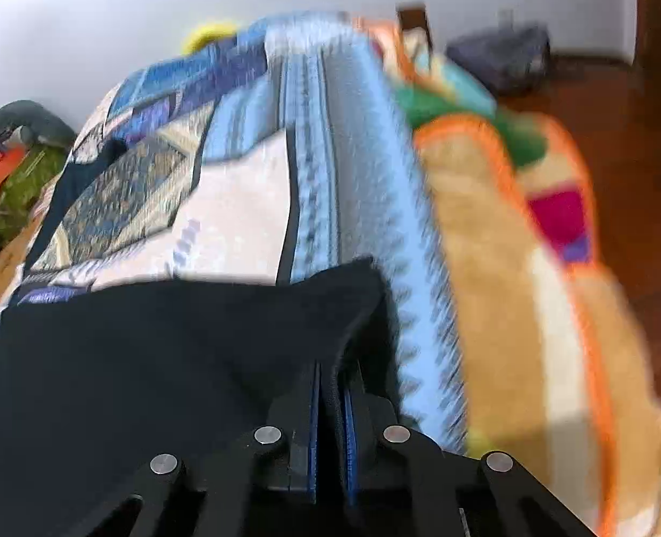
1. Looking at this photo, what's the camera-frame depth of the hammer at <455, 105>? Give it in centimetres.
No hammer in view, so I can't say.
